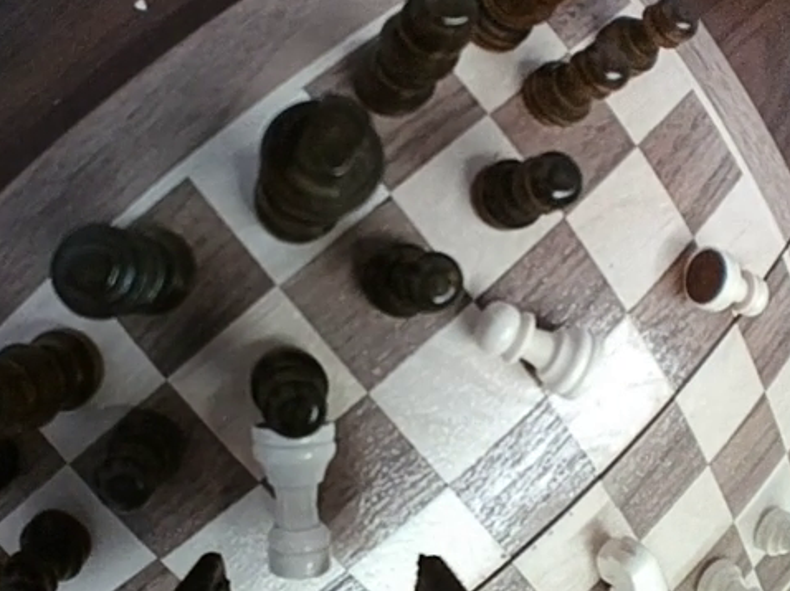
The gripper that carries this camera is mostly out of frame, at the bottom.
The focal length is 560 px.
The move that takes the tool tip to the dark pawn at (291, 387), in its own frame, is 0.6 centimeters to the left, 3.5 centimeters up and 1.4 centimeters forward.
